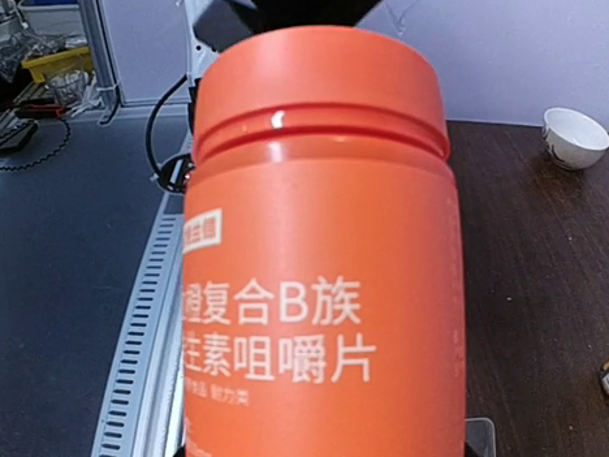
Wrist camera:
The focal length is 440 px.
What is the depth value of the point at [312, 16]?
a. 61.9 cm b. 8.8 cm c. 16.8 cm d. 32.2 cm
c.

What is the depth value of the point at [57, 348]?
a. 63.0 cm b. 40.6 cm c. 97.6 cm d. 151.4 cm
b.

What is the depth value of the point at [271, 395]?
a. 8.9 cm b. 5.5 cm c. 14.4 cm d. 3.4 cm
b.

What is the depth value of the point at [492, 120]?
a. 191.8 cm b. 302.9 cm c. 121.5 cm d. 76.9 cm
d.

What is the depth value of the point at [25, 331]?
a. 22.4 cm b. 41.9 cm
b.

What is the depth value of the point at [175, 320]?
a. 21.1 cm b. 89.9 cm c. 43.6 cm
c.

